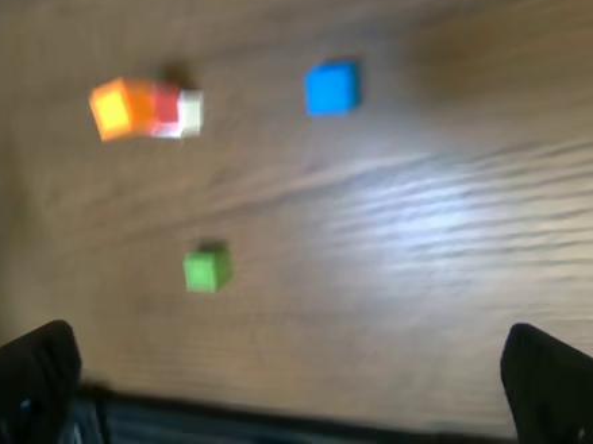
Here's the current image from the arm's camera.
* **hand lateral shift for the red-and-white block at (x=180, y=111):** left: 0.082 m
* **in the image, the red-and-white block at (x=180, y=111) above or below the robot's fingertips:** above
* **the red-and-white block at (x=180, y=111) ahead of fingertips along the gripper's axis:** 0.235 m
